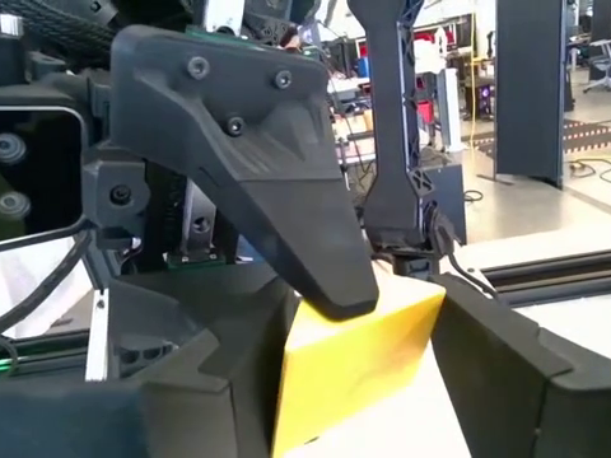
<question>Let me know the depth of the yellow block at (357, 344). Round it. Spell it out.</question>
<answer>seven centimetres</answer>
<question>I want to know how far the yellow block at (357, 344) is from the point at (290, 115). Round it. Spell it out.</question>
<answer>six centimetres</answer>
<question>Quick one: depth of the point at (485, 213)? Round it. Spell it out.</question>
<answer>two hundred ninety-three centimetres</answer>
<question>What's the extra depth of the point at (467, 233) beyond the point at (315, 202)? Round it. Spell it out.</question>
<answer>two hundred fifty-nine centimetres</answer>
<question>camera-to-point at (527, 271) minus camera-to-point at (106, 213)? Round it. Spell it out.</question>
<answer>thirty-eight centimetres</answer>
<question>Is the point at (563, 73) farther from the camera than the point at (290, 115), or is it the other way around?</question>
<answer>the point at (563, 73)</answer>
